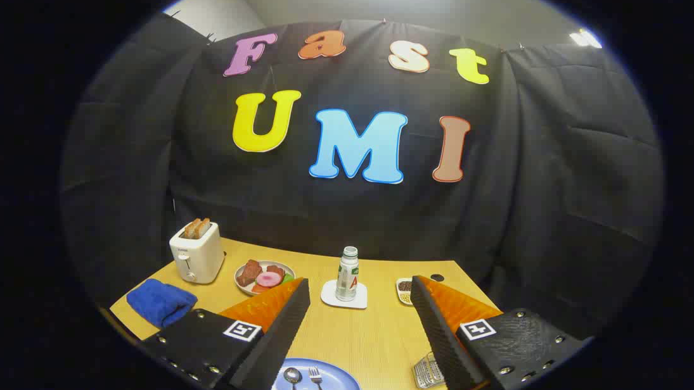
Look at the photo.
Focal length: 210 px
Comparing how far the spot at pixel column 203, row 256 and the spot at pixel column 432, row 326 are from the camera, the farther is the spot at pixel column 203, row 256.
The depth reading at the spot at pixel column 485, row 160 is 0.708 metres.
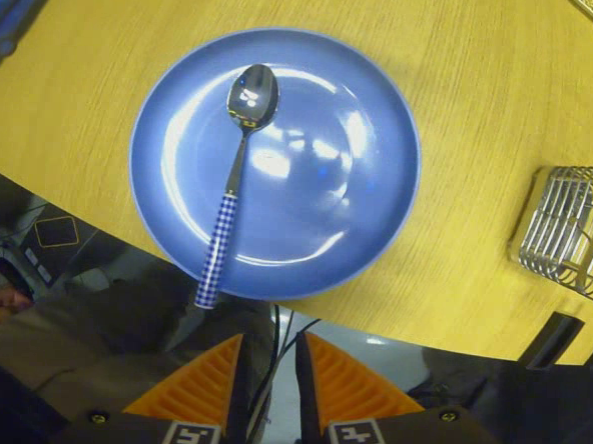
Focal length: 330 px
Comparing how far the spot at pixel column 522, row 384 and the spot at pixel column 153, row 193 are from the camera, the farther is the spot at pixel column 522, row 384.
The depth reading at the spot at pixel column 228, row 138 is 0.236 metres.
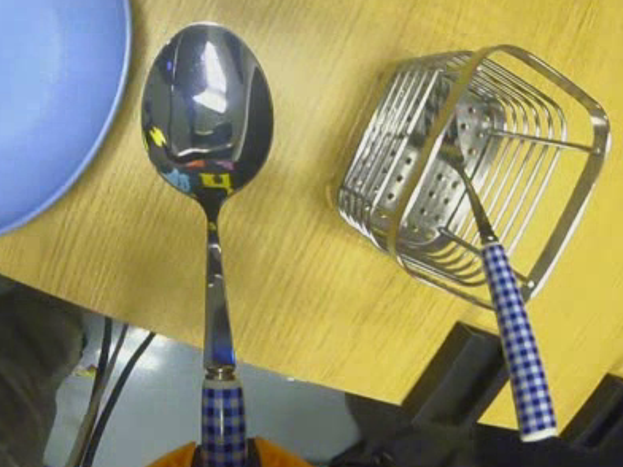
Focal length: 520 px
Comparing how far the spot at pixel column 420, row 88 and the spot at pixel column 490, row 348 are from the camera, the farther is the spot at pixel column 490, row 348.
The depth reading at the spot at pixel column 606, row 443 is 0.358 metres.
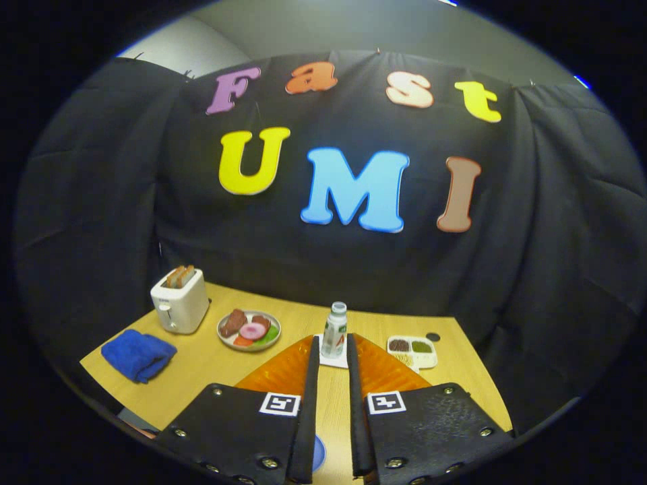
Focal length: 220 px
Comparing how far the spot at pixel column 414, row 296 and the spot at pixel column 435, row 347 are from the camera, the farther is the spot at pixel column 414, row 296.
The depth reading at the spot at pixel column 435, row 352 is 0.529 metres.
